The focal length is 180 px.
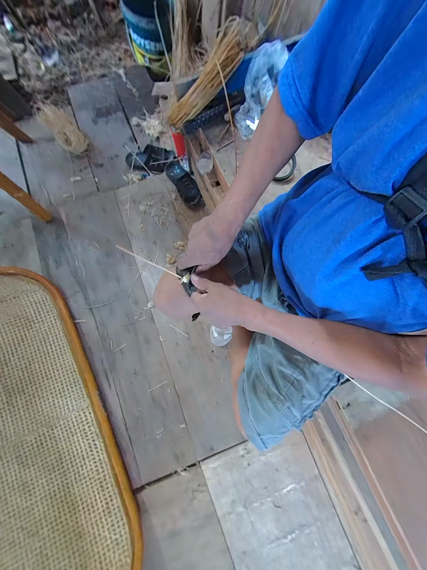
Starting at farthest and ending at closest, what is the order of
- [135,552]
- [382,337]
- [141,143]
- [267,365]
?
[141,143] → [135,552] → [267,365] → [382,337]

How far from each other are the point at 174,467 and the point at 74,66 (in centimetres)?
234.7

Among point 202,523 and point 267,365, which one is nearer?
point 267,365

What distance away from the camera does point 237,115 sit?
575mm

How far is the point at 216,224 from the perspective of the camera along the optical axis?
30.8 centimetres

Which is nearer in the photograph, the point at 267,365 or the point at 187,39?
the point at 267,365

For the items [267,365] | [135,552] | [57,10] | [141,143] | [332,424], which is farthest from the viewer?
[57,10]

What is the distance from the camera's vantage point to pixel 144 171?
2.947ft

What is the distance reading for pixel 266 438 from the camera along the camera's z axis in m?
0.36

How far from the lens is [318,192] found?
265 millimetres

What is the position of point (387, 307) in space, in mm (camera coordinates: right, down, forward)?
(218, 28, 230)

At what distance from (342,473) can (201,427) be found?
447 millimetres

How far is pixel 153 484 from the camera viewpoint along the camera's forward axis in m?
0.66

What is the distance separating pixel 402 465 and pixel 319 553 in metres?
0.54

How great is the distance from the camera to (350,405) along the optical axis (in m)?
0.43

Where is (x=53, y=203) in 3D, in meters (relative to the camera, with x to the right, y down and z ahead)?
(-0.748, -0.380, 0.856)

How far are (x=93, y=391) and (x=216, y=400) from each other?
0.47 m

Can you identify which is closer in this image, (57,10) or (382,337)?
(382,337)

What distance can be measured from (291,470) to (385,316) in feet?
2.54

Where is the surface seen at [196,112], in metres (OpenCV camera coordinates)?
(-0.049, -0.505, 0.538)

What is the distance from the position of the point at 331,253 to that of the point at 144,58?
155.4cm

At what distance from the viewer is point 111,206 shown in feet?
2.74

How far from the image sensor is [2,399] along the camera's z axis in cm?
65.7
